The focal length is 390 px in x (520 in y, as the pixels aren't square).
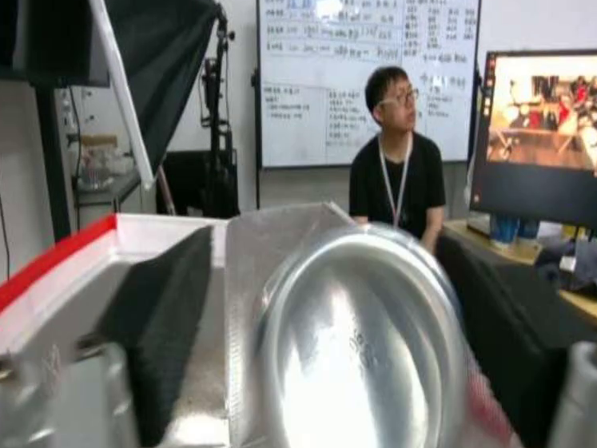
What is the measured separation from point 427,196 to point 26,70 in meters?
1.624

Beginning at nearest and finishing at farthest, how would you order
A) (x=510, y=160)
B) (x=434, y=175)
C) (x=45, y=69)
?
(x=45, y=69), (x=510, y=160), (x=434, y=175)

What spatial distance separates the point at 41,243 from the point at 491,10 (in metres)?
2.650

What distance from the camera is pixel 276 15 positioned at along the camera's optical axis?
7.415ft

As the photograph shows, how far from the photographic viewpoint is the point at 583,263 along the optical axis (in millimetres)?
1023

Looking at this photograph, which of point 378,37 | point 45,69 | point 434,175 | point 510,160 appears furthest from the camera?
point 378,37

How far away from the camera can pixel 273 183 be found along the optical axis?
8.407 feet

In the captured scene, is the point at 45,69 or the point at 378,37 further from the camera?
the point at 378,37

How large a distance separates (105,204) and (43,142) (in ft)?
1.482

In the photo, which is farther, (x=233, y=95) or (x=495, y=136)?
(x=233, y=95)

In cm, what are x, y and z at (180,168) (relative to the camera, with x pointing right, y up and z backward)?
(-77.3, 26.9, -252.9)

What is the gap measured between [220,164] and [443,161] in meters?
1.586

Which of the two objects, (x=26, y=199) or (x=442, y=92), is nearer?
(x=26, y=199)

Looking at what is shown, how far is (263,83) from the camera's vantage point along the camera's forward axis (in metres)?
2.327

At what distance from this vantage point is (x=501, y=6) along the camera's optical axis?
251.4 centimetres

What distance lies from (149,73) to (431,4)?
1.917 metres

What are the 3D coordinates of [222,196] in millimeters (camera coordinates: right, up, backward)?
(-407, 111, -2076)

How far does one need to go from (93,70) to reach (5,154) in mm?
320

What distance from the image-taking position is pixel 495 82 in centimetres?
115.4

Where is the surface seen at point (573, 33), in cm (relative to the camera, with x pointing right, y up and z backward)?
(182.3, 94.5, -260.9)

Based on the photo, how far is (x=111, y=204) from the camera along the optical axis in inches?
64.94

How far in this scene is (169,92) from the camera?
3.823ft

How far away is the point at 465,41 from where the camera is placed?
98.14 inches
